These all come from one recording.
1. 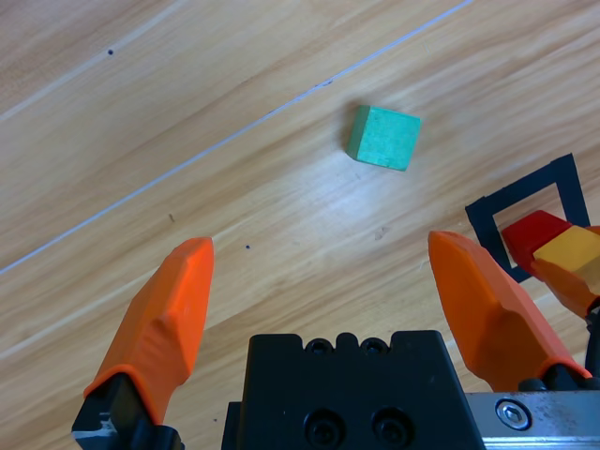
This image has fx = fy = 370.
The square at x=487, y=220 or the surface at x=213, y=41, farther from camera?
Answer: The square at x=487, y=220.
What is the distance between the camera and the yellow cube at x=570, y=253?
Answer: Roughly 28.4 cm.
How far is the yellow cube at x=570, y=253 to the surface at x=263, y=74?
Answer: Roughly 27.6 cm.
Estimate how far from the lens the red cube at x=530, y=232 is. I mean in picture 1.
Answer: Roughly 32.2 cm.
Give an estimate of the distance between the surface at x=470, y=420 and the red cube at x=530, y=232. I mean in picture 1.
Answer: Roughly 31.4 cm.
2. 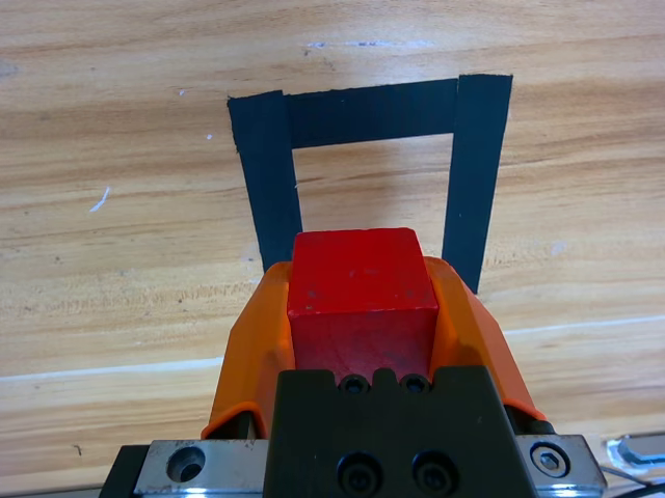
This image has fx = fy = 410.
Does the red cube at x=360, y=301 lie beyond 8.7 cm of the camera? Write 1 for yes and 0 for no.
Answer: 1
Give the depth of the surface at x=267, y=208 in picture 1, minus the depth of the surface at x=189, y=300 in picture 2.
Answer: 12.9 cm.
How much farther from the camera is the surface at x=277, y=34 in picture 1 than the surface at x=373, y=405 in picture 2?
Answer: 20.5 cm.
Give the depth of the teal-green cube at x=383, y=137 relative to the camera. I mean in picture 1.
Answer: Roughly 26.8 cm.
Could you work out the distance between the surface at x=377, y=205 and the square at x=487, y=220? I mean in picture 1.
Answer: Roughly 10.7 cm.
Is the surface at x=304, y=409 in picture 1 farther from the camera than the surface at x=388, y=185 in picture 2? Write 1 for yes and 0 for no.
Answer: 0
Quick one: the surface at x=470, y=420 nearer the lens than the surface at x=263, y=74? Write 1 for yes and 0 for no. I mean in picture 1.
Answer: 1
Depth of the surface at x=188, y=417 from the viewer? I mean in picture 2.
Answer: Roughly 24.3 cm.
